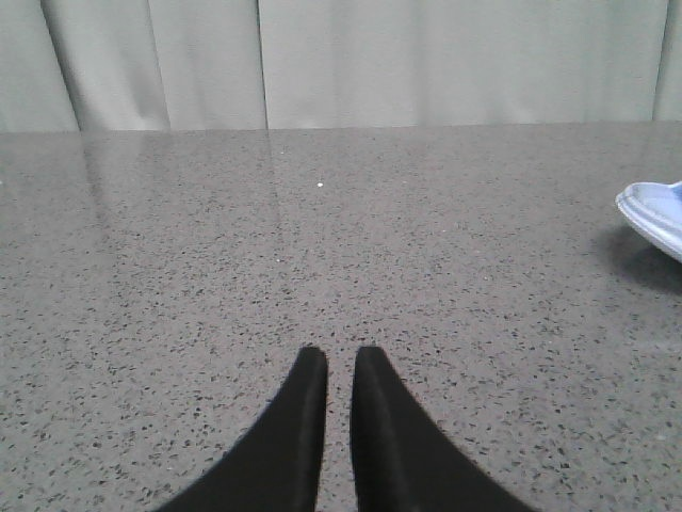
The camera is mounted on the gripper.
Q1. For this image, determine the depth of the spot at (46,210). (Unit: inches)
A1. That's 16.6 in.

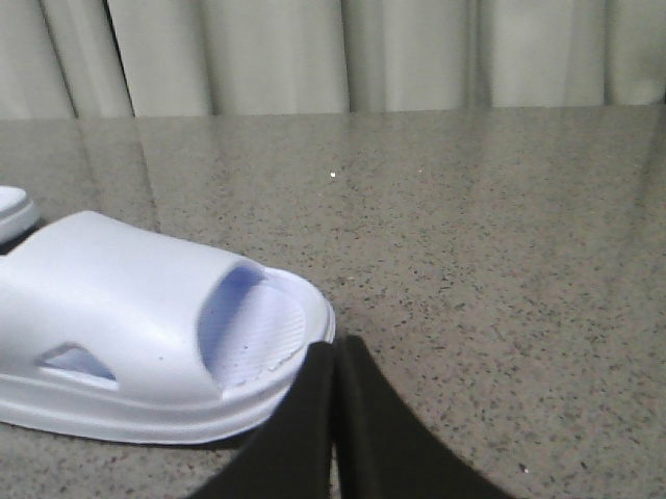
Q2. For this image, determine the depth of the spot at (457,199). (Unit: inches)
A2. That's 14.7 in.

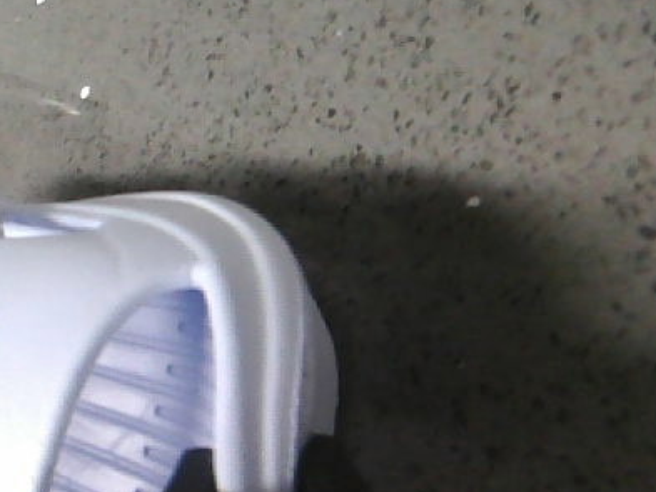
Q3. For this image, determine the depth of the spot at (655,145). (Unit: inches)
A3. That's 5.9 in.

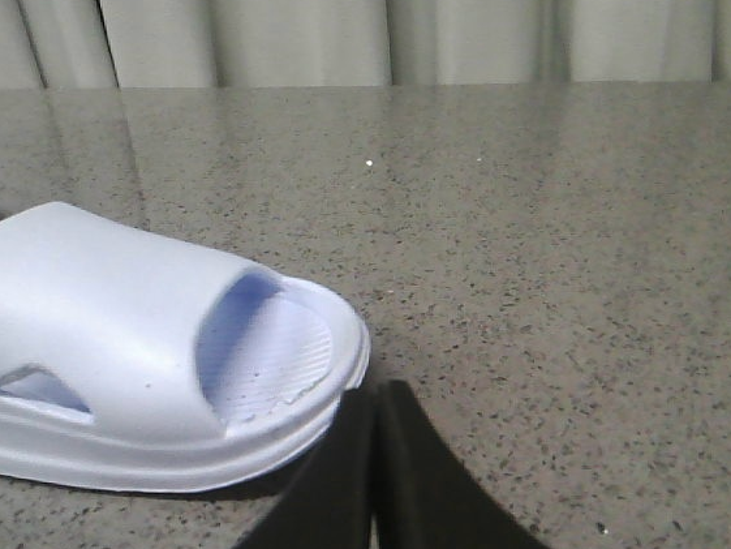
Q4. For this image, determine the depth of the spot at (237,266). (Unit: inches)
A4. That's 8.9 in.

